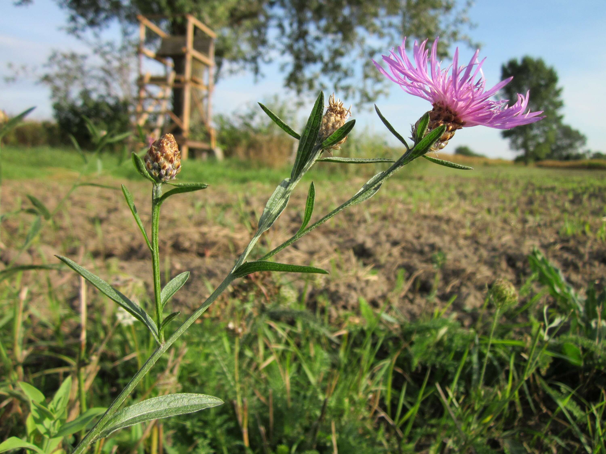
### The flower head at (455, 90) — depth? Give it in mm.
140 millimetres

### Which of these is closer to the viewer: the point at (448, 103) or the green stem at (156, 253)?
The green stem at (156, 253)

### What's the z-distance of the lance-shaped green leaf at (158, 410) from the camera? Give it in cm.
13.2 centimetres

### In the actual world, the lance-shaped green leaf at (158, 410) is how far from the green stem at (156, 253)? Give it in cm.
4.1 centimetres

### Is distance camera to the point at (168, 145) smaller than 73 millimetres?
No

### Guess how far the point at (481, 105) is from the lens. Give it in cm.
14.4 centimetres

